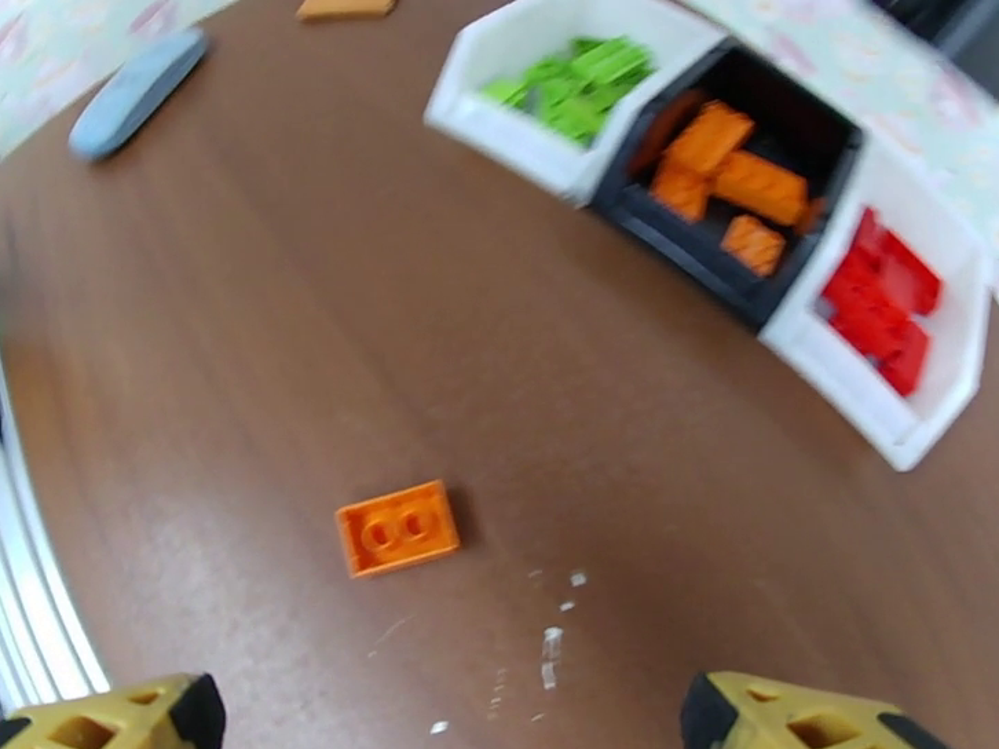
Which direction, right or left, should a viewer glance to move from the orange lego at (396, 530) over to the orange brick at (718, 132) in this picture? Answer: right
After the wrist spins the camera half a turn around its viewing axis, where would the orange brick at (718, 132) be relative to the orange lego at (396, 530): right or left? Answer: left
